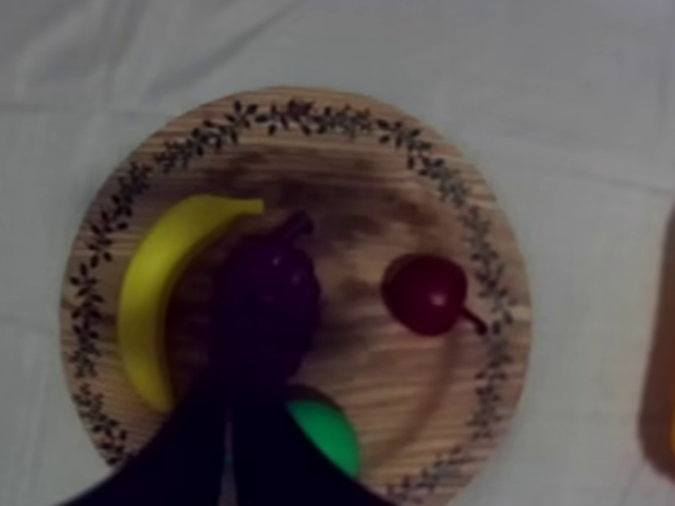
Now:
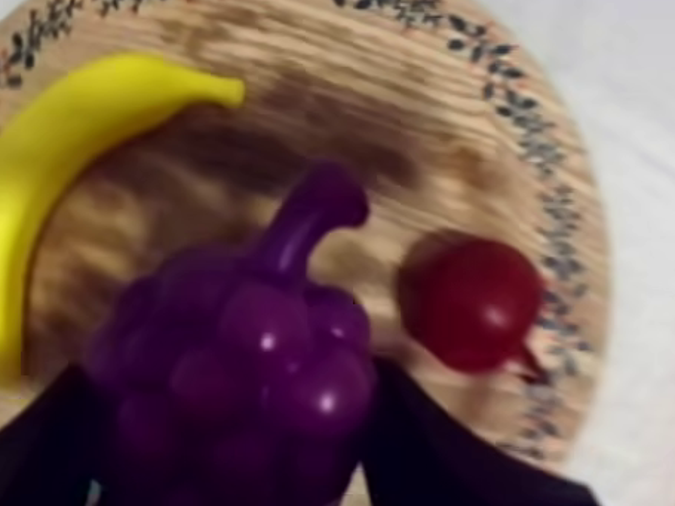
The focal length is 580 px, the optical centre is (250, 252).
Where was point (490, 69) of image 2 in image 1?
[409, 148]
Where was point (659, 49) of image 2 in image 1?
[532, 85]
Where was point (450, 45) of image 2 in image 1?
[380, 140]
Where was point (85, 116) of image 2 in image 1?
[179, 243]
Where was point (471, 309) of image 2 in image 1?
[423, 298]
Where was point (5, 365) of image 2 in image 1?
[162, 398]
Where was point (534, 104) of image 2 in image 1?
[442, 161]
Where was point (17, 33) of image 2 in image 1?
[114, 195]
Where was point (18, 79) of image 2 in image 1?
[124, 224]
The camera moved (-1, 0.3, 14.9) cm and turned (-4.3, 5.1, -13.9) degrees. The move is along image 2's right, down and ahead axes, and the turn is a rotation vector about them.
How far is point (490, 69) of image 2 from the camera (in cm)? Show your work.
In image 1: (409, 148)
Lens distortion: too large to triangulate
Depth ≈ 20.9 cm
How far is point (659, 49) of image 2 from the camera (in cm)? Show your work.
In image 1: (532, 85)
Lens distortion: too large to triangulate
Depth ≈ 21.9 cm
